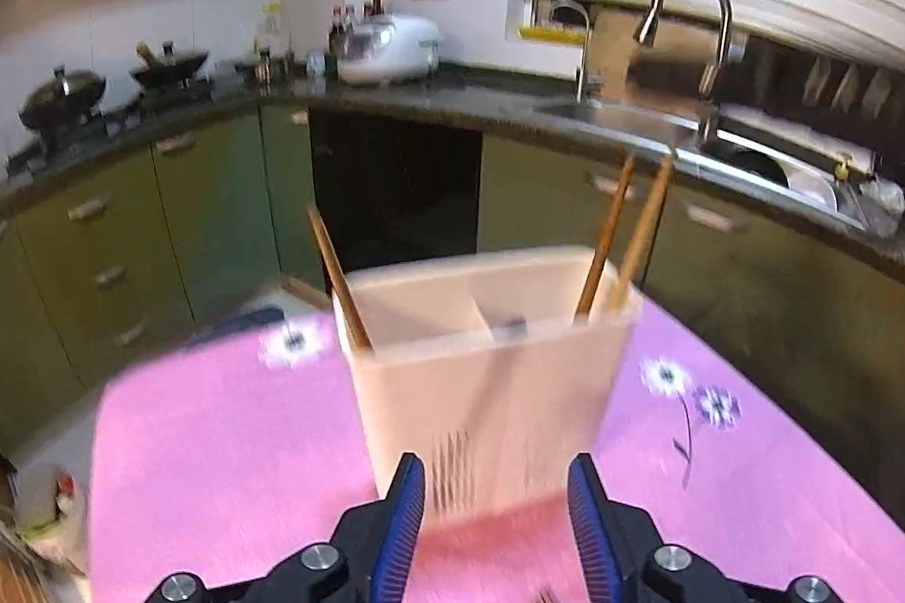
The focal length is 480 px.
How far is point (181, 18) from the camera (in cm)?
122.7
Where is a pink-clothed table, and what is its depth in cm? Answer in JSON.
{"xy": [213, 463], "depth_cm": 31.3}
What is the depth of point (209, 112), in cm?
114.4
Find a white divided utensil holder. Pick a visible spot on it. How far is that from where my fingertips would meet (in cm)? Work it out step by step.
Where the fingertips would meet: at (494, 476), depth ≈ 13.1 cm
White divided utensil holder: at (490, 377), depth ≈ 21.4 cm
Forward = object depth − fingertip depth = 21.4 − 13.1 = 8.3 cm
Right of the fingertips ≈ -0.2 cm
Down from the fingertips ≈ -2.3 cm
Total distance = √(forward² + right² + down²) = √(8.3² + (-0.2)² + (-2.3)²) = 8.6 cm
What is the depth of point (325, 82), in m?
1.356
